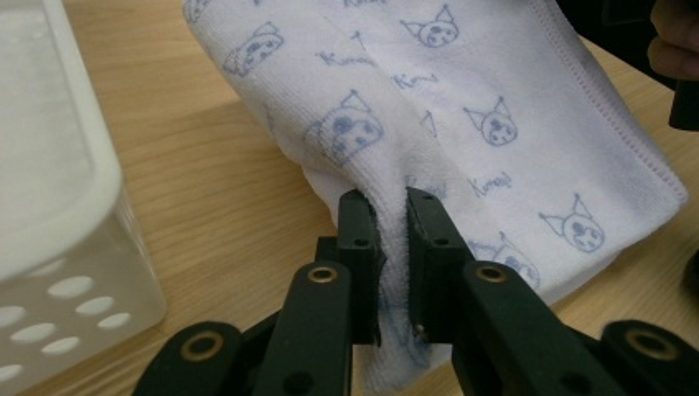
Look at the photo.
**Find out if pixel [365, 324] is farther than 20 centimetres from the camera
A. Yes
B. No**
B

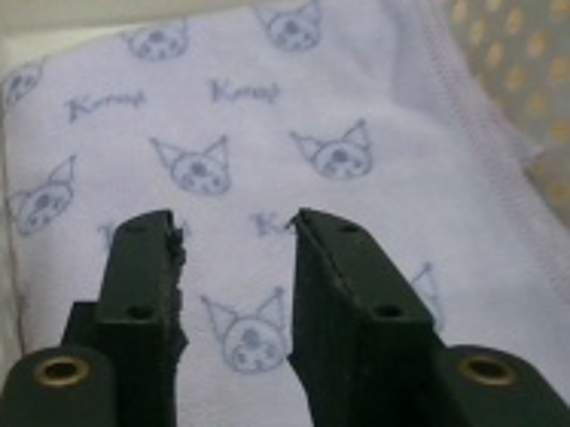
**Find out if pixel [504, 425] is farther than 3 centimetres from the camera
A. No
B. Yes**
B

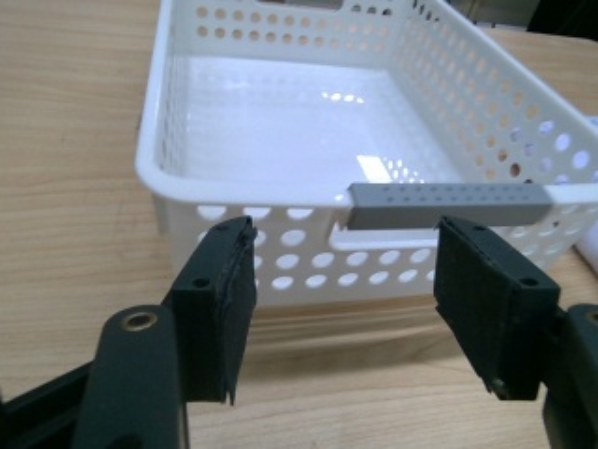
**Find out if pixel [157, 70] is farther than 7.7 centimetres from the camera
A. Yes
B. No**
A

